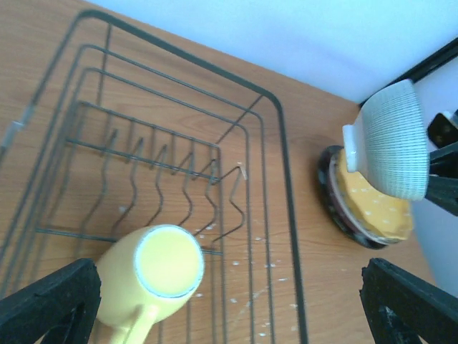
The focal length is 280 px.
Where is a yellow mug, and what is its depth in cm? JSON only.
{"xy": [152, 271], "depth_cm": 19.9}
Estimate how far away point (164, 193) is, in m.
0.36
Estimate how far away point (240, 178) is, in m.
0.45
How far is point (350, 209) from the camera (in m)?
0.48
